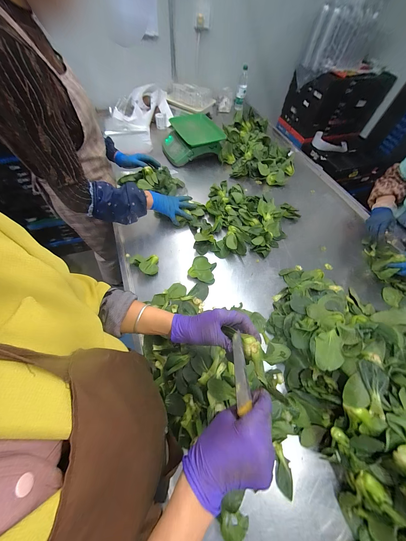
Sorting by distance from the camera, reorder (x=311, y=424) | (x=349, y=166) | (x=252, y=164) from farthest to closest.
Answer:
(x=349, y=166) > (x=252, y=164) > (x=311, y=424)

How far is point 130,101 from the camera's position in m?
1.125

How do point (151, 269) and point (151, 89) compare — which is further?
point (151, 89)

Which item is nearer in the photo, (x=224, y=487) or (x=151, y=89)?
(x=224, y=487)

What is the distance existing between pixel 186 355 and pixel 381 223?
0.816 m

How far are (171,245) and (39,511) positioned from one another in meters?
0.674

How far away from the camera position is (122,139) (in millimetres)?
1089

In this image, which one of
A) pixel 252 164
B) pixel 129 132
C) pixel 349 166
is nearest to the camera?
pixel 252 164

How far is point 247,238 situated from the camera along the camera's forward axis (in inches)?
29.86

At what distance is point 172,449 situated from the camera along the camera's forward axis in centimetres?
42.9

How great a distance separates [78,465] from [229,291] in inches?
21.62

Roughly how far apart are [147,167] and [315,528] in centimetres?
115.0

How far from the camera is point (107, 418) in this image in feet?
0.616

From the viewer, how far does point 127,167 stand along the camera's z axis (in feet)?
2.852

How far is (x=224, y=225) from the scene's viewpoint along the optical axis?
796 millimetres

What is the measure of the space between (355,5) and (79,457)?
227.4 cm

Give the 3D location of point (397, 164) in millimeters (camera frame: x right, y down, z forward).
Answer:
(782, -425, 777)

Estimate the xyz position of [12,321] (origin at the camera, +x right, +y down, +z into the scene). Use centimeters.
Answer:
(-15.2, 4.1, 15.4)

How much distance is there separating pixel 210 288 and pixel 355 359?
0.415m

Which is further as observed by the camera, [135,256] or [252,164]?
[252,164]

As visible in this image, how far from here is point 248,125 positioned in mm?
1177

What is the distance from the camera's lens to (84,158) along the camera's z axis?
0.625 m

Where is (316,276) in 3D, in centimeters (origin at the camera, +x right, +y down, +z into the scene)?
(38.3, 2.0, 65.0)
